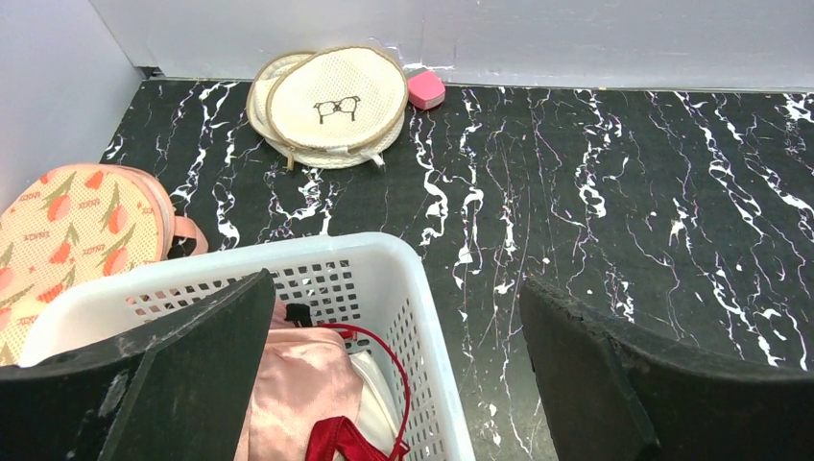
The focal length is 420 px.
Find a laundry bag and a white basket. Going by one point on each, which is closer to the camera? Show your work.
Laundry bag: at (326, 103), depth ≈ 49.0 cm
White basket: at (351, 274), depth ≈ 31.6 cm
Compare the depths: 31.6 < 49.0
Answer: white basket
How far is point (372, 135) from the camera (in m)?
0.453
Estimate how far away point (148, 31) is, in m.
0.529
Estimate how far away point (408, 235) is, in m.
0.424
